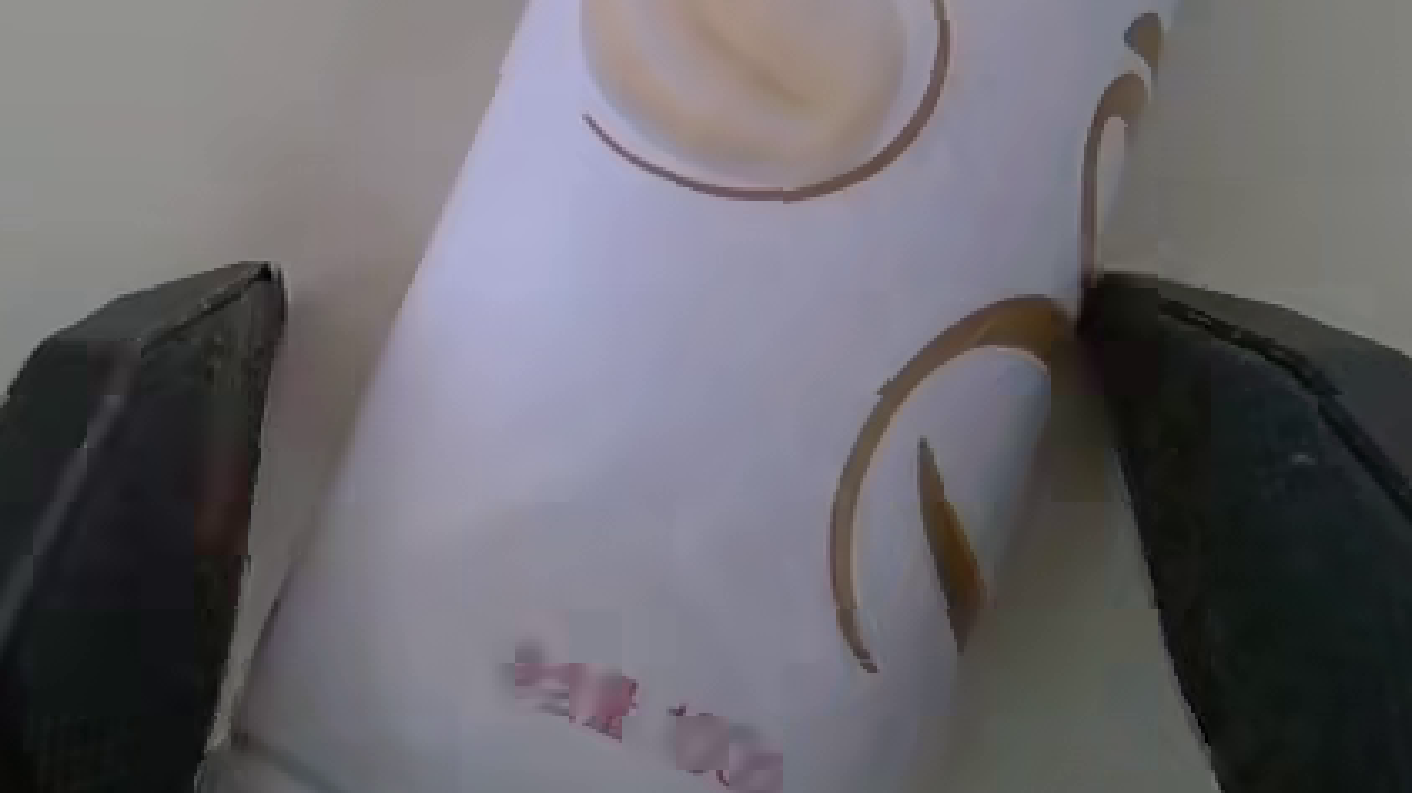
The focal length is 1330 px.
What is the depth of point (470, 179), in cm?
9.3
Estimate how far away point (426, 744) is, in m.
0.076
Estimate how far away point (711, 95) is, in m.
0.086
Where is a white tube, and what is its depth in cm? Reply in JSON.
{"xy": [593, 711], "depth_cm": 7.6}
